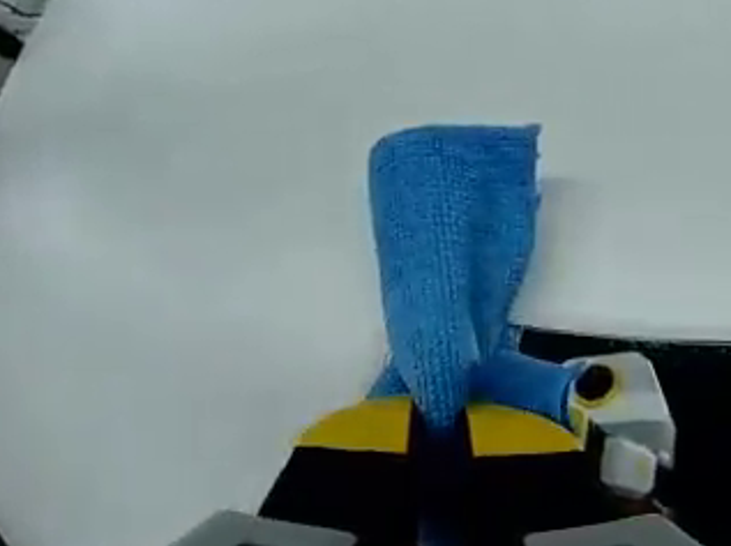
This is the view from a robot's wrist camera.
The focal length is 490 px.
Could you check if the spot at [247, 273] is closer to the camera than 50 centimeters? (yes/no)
yes

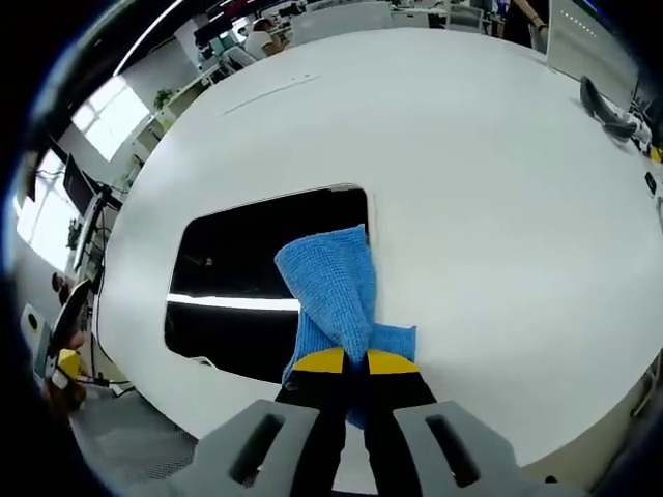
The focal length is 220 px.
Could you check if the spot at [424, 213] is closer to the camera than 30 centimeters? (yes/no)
yes

